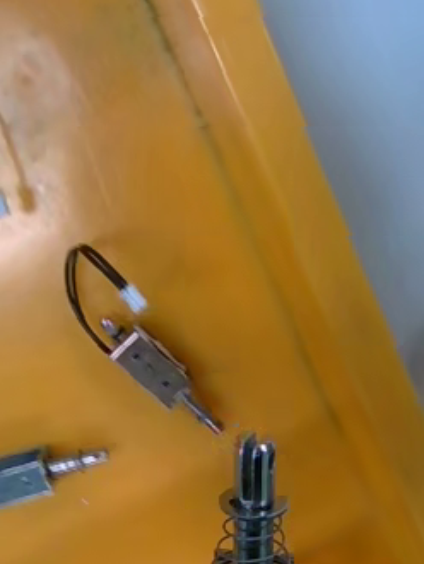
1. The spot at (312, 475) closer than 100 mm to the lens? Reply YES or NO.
NO
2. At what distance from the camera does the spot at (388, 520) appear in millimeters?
259 mm
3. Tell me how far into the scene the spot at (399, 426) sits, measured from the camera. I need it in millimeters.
198 mm
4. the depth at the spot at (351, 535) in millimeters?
273 mm
